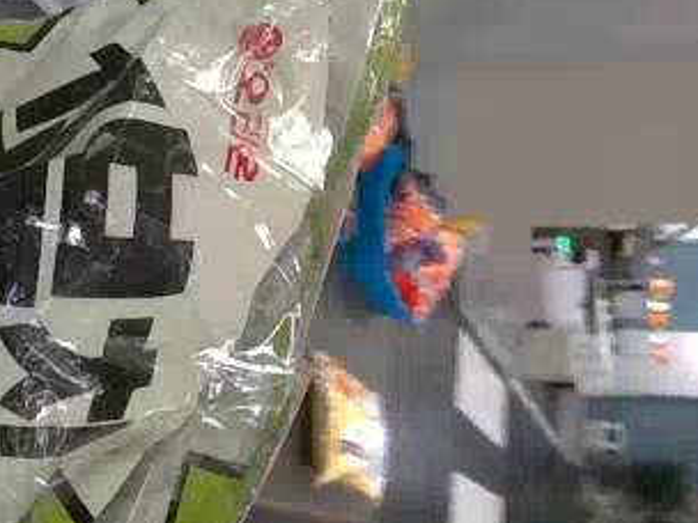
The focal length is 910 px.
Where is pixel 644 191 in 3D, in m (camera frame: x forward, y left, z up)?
(2.052, -0.624, 0.152)

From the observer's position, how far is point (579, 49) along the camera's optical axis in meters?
1.623

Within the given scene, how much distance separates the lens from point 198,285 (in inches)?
6.72

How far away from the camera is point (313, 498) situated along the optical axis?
4.403 ft

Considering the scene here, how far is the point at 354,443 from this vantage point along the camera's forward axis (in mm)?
1348

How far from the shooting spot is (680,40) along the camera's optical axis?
156.2cm

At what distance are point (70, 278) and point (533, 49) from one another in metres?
1.581

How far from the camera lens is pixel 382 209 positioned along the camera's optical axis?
150.0 centimetres

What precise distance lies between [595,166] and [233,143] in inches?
73.78

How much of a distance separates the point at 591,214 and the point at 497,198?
0.222m

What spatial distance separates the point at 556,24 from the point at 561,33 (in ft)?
0.062

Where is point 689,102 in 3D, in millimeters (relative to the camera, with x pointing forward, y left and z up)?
(1704, -598, 286)

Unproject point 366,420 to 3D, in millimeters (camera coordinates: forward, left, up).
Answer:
(1406, -23, -243)

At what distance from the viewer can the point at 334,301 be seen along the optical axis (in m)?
1.466

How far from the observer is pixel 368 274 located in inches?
60.39

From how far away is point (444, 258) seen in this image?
5.195 feet
